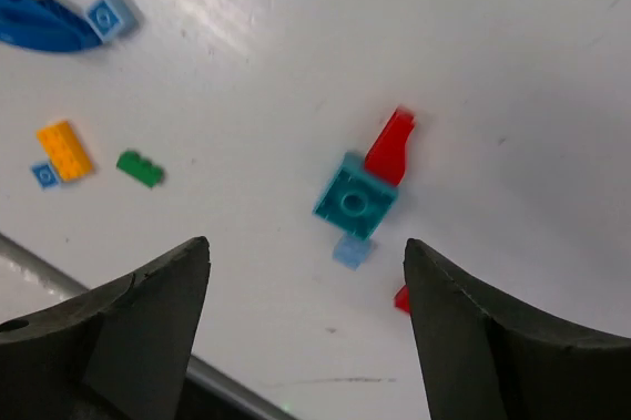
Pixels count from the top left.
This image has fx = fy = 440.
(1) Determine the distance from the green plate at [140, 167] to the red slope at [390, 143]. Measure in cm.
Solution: Somewhere around 14.1 cm.
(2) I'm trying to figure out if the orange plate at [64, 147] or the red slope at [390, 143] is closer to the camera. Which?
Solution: The red slope, it seems.
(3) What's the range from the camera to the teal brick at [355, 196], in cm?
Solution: It's 21.6 cm away.
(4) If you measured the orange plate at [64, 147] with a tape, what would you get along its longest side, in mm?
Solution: Somewhere around 33 mm.
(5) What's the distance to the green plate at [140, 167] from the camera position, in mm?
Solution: The green plate at [140, 167] sits about 245 mm away.
